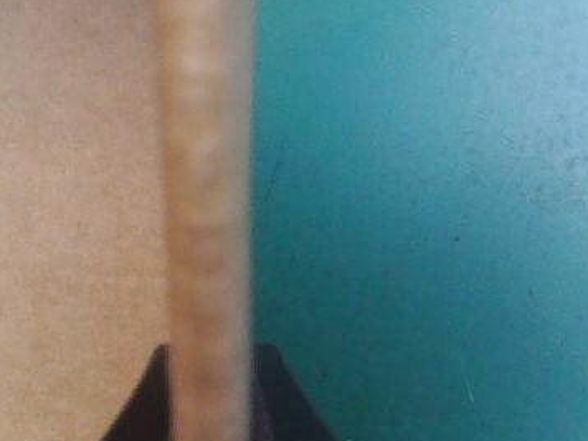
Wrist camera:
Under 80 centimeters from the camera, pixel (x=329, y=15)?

Yes.

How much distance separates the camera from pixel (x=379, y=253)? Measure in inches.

12.7 inches.

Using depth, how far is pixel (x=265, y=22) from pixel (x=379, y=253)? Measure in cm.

11.1 centimeters.

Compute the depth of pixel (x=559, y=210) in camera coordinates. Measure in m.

0.300 meters.

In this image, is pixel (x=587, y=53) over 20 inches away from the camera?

No.

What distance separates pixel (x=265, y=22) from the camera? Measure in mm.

350 millimeters.

